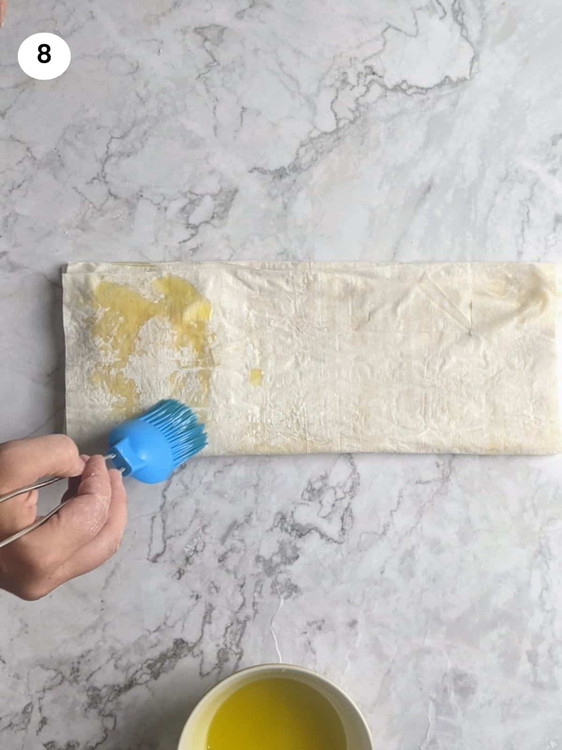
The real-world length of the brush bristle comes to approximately 3.7cm.
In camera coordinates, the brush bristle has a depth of 52.5cm.
